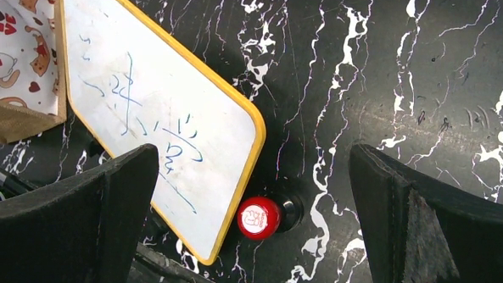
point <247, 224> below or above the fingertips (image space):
below
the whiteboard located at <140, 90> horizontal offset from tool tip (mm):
left by 114
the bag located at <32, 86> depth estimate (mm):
453
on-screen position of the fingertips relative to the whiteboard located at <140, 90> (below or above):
below
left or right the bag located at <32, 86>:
left
